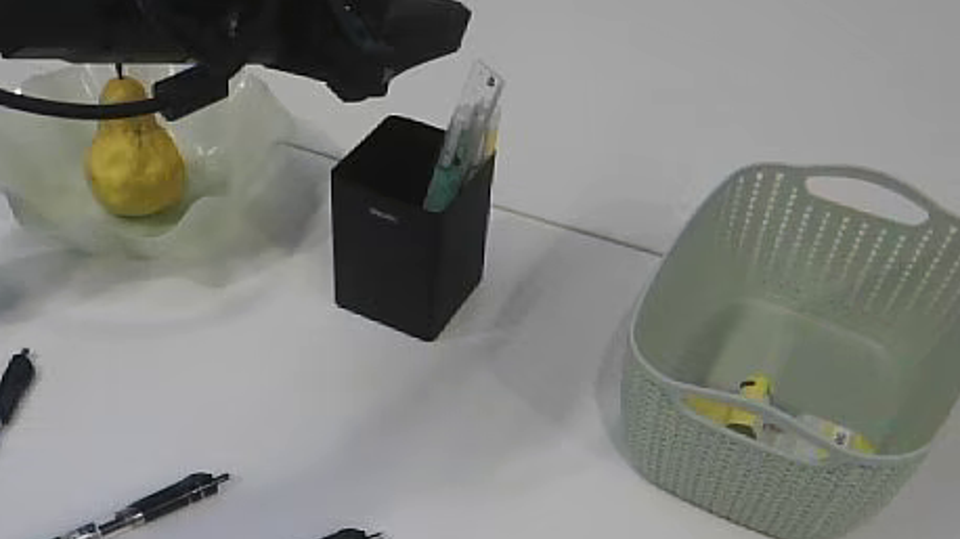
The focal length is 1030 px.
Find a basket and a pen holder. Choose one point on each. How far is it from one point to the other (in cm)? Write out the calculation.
Basket: at (856, 307), depth ≈ 63.1 cm
Pen holder: at (409, 261), depth ≈ 60.4 cm
Gap across the image ≈ 27.4 cm
Depth gap = 63.1 − 60.4 = 2.7 cm
Total distance = √(gap across the image² + depth gap²) = √(27.4² + 2.7²) = 27.5 cm
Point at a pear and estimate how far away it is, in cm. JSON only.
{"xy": [135, 164], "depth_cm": 69.1}
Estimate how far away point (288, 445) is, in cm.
59.1
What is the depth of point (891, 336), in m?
0.620
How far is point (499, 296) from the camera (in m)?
0.673
